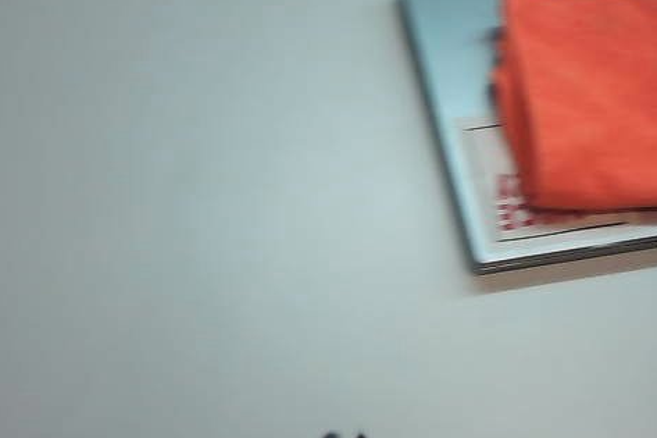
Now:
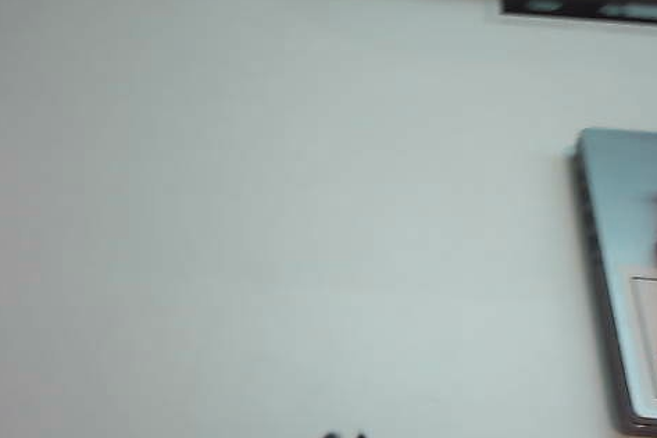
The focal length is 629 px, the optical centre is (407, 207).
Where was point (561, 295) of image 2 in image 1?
[407, 159]
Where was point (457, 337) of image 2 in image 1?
[315, 227]
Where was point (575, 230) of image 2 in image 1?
[412, 86]
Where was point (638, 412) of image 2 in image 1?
[482, 259]
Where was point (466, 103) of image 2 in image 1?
out of view
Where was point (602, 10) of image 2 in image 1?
out of view
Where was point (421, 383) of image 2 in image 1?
[288, 281]
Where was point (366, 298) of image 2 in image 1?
[217, 210]
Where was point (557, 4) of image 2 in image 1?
out of view
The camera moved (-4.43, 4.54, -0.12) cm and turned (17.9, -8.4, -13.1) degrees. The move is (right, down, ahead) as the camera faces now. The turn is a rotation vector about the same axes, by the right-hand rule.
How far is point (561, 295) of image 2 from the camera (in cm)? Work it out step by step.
Same point in image 1: (407, 159)
Lens distortion: small
Corrected for the turn = (407, 159) rotated by (-17.9, 8.4, 13.1) degrees = (489, 370)
Shift in y = 370 − 295 = 75 px
Pixels from centre = 370 − 207 = 163 px
Depth = (focal length × move down − pixels from centre × move ahead) ÷ shift = (629 × 4.54 − 163 × (-0.12)) ÷ 75 = (2855.66 − (-19.56)) ÷ 75 = 2875.22 ÷ 75 = 38.3 cm
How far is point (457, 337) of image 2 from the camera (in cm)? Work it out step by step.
Same point in image 1: (315, 227)
Lens distortion: small
Corrected for the turn = (315, 227) rotated by (-17.9, 8.4, 13.1) degrees = (380, 417)
Shift in y = 417 − 337 = 80 px
Pixels from centre = 417 − 207 = 210 px
Depth = (focal length × move down − pixels from centre × move ahead) ÷ shift = (629 × 4.54 − 210 × (-0.12)) ÷ 80 = (2855.66 − (-25.2)) ÷ 80 = 2880.86 ÷ 80 = 36.0 cm
